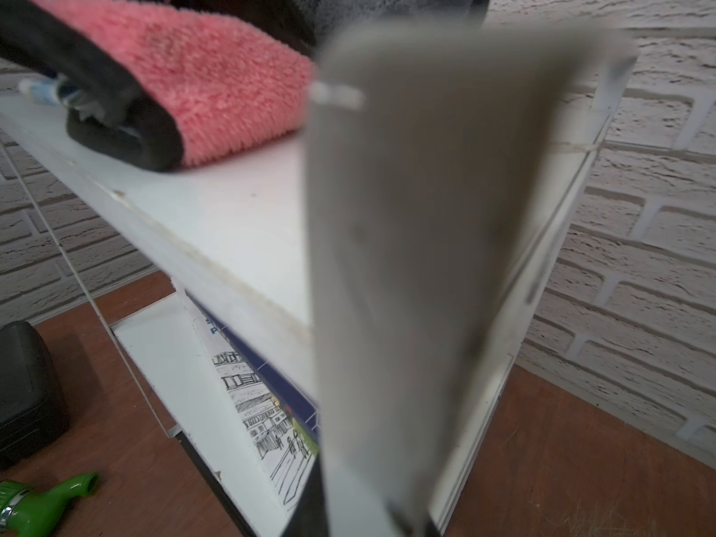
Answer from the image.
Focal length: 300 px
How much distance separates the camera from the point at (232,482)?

20.3 cm.

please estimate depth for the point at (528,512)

31.4 cm.

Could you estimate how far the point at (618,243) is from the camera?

35.6 cm.

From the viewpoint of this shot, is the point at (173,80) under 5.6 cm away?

No.

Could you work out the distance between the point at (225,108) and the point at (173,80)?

1.4 cm.

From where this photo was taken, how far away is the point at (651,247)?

33.7 cm.

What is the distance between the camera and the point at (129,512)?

32.3 cm.

